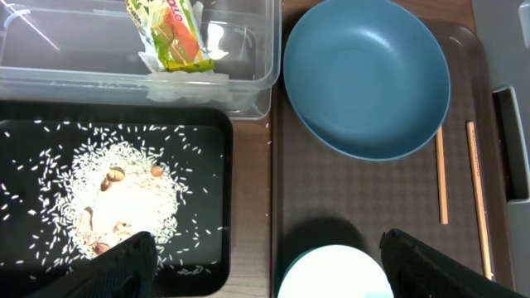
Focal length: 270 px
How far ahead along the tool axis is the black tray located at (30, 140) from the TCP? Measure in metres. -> approx. 0.195 metres
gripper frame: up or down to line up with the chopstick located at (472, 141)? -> down
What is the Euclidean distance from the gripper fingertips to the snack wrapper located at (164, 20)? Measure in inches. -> approx. 9.5 inches
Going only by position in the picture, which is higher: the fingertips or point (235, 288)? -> the fingertips
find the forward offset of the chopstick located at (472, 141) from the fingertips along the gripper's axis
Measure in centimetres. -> approx. 25.4 centimetres
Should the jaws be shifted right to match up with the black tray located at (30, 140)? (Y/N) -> N
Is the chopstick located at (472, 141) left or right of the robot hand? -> right
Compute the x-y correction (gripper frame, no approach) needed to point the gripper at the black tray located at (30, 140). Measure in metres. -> 0.260 metres to the left / 0.048 metres down
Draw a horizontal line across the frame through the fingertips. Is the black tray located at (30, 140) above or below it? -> above
